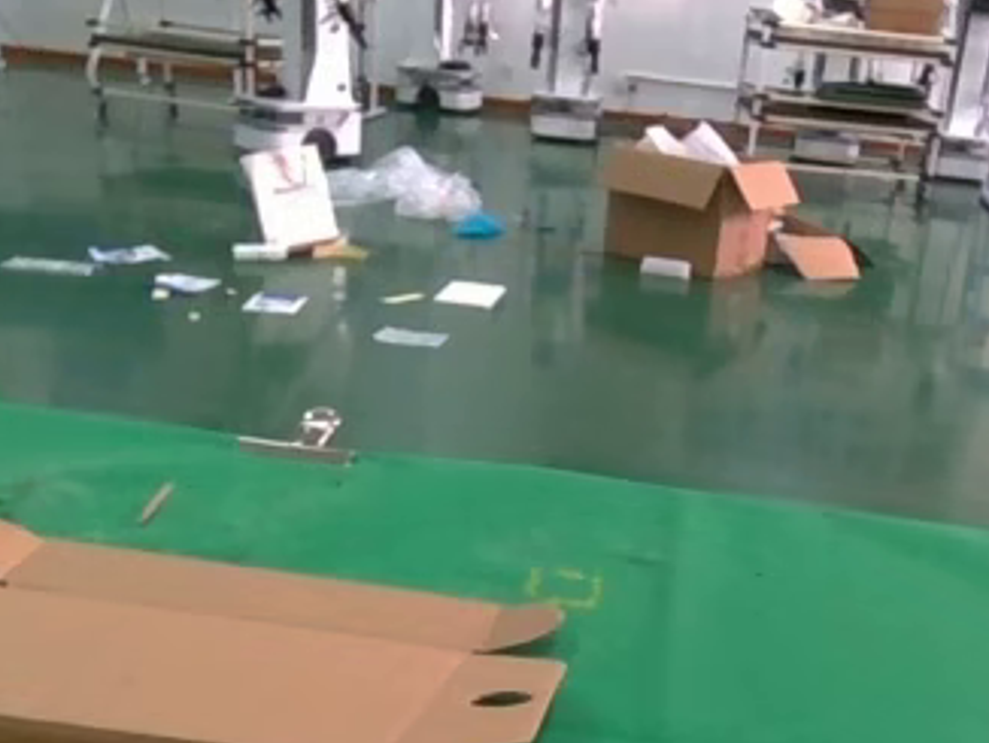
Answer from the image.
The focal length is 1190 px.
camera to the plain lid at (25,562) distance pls About 58.0 cm.
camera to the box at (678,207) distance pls About 414.5 cm.
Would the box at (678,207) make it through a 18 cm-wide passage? No.
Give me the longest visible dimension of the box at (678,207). About 58.2 cm.
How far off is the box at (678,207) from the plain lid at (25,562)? About 376.7 cm.
